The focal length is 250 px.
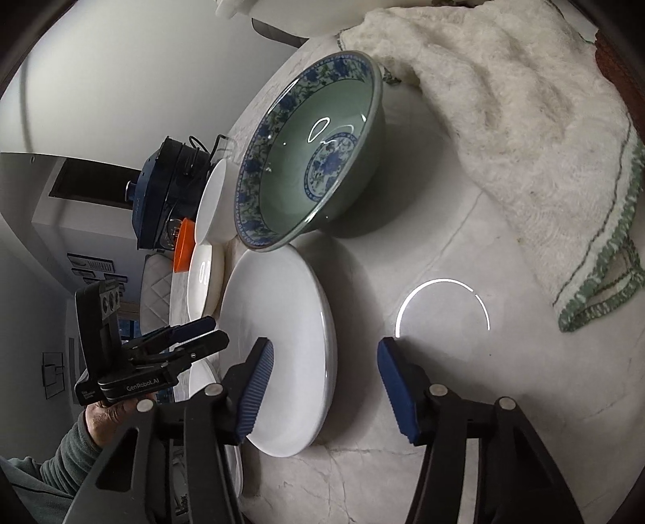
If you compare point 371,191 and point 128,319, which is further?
point 128,319

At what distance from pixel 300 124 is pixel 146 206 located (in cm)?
48.2

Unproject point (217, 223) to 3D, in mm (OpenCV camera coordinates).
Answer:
(-111, -58, 238)

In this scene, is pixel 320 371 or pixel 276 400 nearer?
pixel 320 371

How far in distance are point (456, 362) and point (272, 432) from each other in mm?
152

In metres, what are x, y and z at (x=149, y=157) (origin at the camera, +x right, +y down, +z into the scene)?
(-0.448, -0.312, 0.462)

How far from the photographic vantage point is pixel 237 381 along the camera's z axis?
0.276 feet

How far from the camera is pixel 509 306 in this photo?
81 millimetres

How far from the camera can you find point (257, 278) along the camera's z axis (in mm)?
217

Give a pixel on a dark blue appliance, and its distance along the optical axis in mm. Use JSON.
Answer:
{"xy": [169, 189], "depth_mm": 447}

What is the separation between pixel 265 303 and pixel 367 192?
0.13 m

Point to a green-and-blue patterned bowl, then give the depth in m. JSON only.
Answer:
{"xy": [315, 177], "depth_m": 0.180}

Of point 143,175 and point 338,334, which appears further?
point 143,175

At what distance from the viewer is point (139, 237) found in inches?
21.30

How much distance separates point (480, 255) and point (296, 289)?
12.7cm

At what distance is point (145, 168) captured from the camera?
447 millimetres

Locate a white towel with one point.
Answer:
[524, 141]

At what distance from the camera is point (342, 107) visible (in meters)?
0.15

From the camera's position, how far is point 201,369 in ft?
1.03

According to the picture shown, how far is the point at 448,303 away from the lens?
0.10 metres
